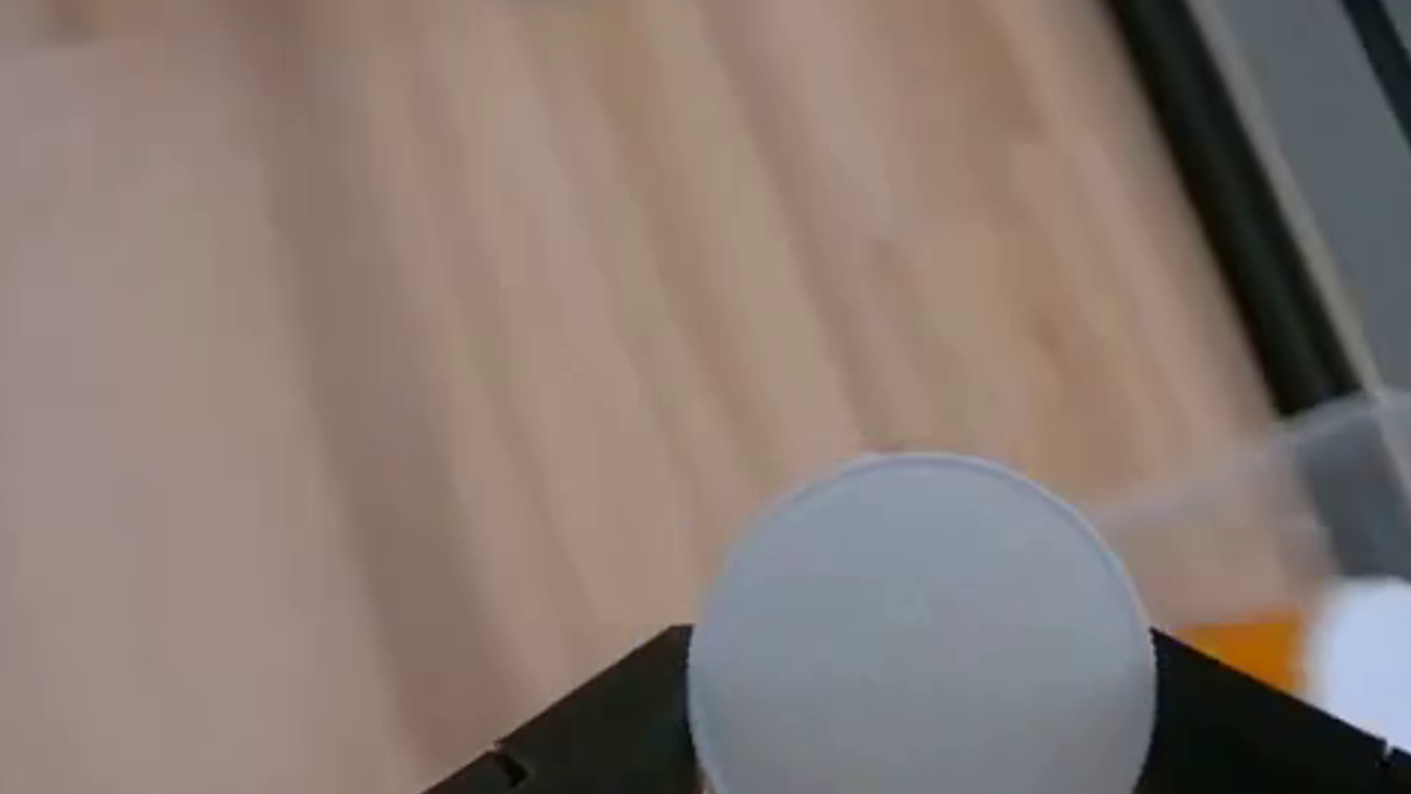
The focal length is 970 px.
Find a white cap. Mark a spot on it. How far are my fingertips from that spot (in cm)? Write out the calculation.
Where the fingertips would meet: pixel (924, 661), depth ≈ 10.9 cm
White cap: pixel (927, 654), depth ≈ 9.1 cm
Ahead = object depth - fingertip depth = 9.1 - 10.9 = -1.8 cm
Right of the fingertips ≈ -0.1 cm
Down from the fingertips ≈ -0.4 cm
Distance = √(ahead² + right² + down²) = √((-1.8)² + (-0.1)² + (-0.4)²) = 1.8 cm
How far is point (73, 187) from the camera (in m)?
0.27
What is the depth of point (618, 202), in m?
0.29
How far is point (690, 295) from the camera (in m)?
0.29
